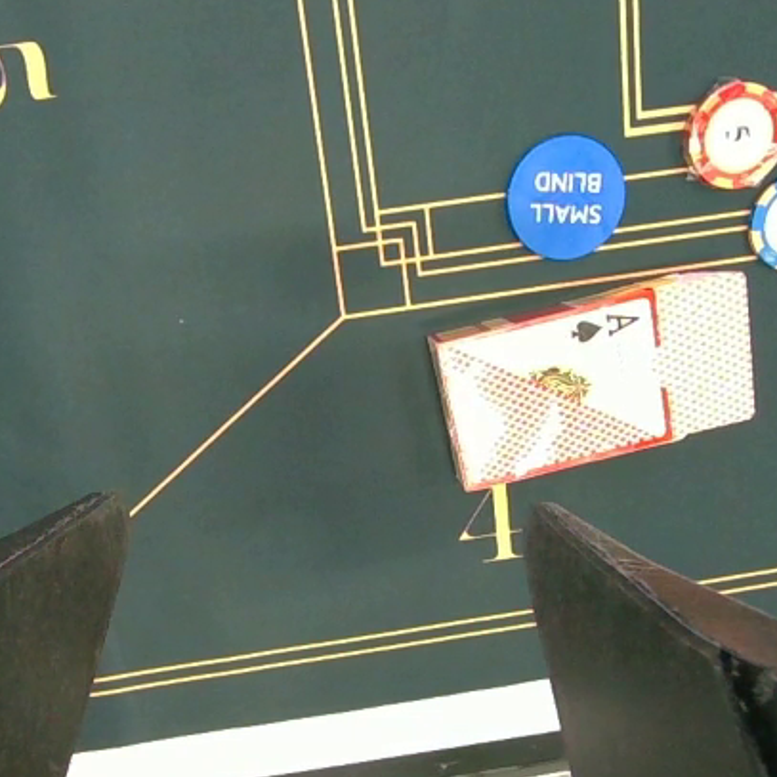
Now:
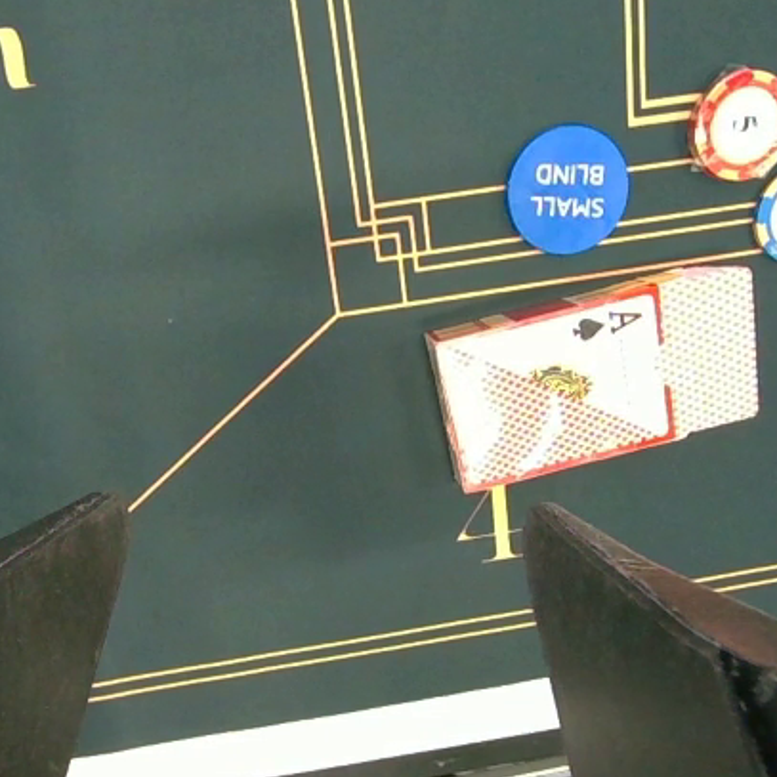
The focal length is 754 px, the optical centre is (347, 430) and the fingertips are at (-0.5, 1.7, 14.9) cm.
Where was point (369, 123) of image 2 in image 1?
[374, 132]
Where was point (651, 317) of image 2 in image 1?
[648, 321]
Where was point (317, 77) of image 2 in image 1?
[324, 88]
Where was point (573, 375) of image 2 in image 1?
[572, 376]
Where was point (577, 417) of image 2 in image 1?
[576, 418]
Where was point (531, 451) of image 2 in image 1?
[531, 451]
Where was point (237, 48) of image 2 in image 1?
[248, 61]
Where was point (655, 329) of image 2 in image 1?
[652, 332]
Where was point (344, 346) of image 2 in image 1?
[349, 347]
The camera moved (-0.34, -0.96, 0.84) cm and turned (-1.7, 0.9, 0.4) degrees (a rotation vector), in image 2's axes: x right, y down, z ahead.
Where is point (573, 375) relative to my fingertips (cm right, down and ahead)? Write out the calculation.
Same point in image 1: (572, 376)
Lens distortion: small
Without the rotation = (572, 376) rotated by (1.7, -0.9, -0.4) degrees = (559, 352)
Shift in y = 352 - 375 = -23 px
Pixels from centre = 352 - 430 = -78 px
Depth = (focal length * move down - pixels from centre * move ahead) / shift = (754 * (-0.96) - (-78) * 0.84) / (-23) = (-723.84 - (-65.52)) / (-23) = -658.32 / (-23) = 28.6 cm
Right of the camera = (x - centre x) * depth / focal length = (573 - 347) * 28.6 / 754 = 8.6 cm
Down from the camera = (y - centre y) * depth / focal length = (375 - 430) * 28.6 / 754 = -2.1 cm
From the fingertips = (right, down, depth) - fingertips = (8.6, -2.1, 28.6) - (-0.5, 1.7, 14.9) = (9.1, -3.8, 13.7) cm
If I closed now, would that point be between the fingertips? no
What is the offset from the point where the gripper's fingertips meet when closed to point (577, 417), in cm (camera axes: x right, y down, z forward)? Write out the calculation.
Same point in image 1: (576, 418)
Lens distortion: small
Without the rotation = (576, 418) rotated by (1.7, -0.9, -0.4) degrees = (563, 394)
Shift in y = 394 - 417 = -23 px
Pixels from centre = 394 - 430 = -36 px
Depth = (focal length * move down - pixels from centre * move ahead) / shift = (754 * (-0.96) - (-36) * 0.84) / (-23) = (-723.84 - (-30.24)) / (-23) = -693.6 / (-23) = 30.2 cm
Right of the camera = (x - centre x) * depth / focal length = (577 - 347) * 30.2 / 754 = 9.2 cm
Down from the camera = (y - centre y) * depth / focal length = (417 - 430) * 30.2 / 754 = -0.5 cm
From the fingertips = (right, down, depth) - fingertips = (9.2, -0.5, 30.2) - (-0.5, 1.7, 14.9) = (9.7, -2.2, 15.3) cm
If I closed now, would that point be between the fingertips? no
